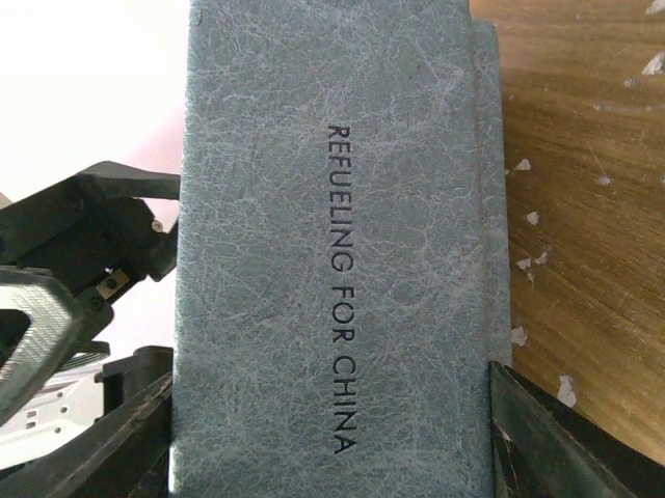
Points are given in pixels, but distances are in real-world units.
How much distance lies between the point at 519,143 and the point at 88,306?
7.68 inches

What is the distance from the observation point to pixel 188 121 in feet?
0.287

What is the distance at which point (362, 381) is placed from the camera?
3.32 inches

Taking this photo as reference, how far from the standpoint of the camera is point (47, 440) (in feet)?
1.242

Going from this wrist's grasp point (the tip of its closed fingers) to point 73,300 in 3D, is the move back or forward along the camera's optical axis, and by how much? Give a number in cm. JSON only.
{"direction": "forward", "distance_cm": 2.1}

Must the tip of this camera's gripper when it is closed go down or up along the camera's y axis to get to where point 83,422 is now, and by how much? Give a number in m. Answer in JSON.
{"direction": "down", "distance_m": 0.133}

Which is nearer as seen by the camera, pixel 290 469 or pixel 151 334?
pixel 290 469

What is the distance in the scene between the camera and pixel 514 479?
80 mm

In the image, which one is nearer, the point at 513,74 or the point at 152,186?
the point at 513,74

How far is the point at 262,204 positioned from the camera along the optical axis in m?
0.087

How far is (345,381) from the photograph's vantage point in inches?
3.30

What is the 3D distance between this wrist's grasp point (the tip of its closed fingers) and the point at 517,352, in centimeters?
8.0

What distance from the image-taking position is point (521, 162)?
137 mm

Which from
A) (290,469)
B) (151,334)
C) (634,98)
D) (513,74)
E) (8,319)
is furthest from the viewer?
(151,334)

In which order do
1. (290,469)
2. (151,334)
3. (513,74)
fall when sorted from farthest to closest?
(151,334)
(513,74)
(290,469)

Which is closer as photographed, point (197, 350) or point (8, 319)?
point (197, 350)

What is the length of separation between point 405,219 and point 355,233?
1.2 centimetres

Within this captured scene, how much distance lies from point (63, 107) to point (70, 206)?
0.431 metres

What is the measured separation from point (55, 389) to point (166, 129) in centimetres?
36.9

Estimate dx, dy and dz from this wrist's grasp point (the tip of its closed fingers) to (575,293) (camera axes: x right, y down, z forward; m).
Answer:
(0.073, -0.020, 0.027)

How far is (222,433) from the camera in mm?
80

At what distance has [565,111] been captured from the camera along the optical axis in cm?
12.2

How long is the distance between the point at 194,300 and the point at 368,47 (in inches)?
2.71

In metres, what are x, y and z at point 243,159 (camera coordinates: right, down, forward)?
(-0.019, -0.020, 0.087)

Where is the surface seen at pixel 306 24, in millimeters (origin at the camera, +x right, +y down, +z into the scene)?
(-6, -52, 93)

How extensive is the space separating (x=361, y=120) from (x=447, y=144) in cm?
2.1

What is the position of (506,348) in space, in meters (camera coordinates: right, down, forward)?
(0.041, 0.023, 0.097)
